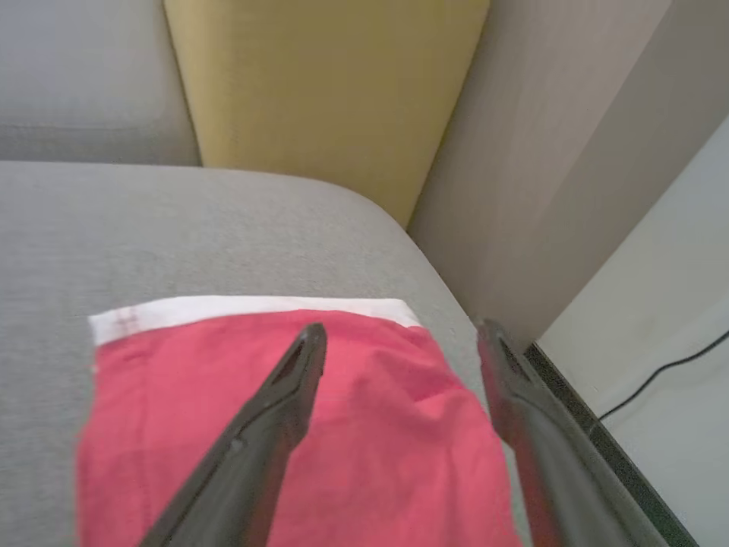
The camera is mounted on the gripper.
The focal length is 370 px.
<question>How far off is pixel (93,129) from the wall at pixel (554,152)? Tell me briefly.</question>
<answer>Somewhere around 49.9 centimetres.</answer>
<question>How far off is pixel (328,134) from pixel (544,263)? Tell me briefly.</question>
<answer>Somewhere around 34.1 centimetres.</answer>
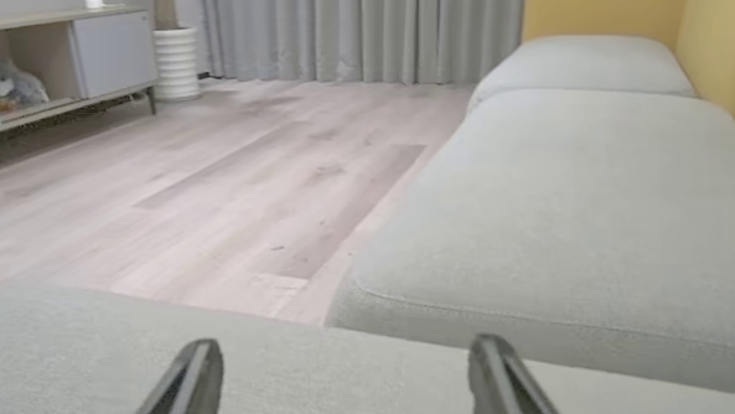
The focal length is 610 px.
<question>How far off is pixel (343,299) from pixel (53,51)? Tell me briefly.</question>
<answer>Somewhere around 250.3 centimetres.</answer>
<question>How far off is pixel (661,410) from pixel (5,189)? Tell me briefly.</question>
<answer>Somewhere around 225.8 centimetres.</answer>
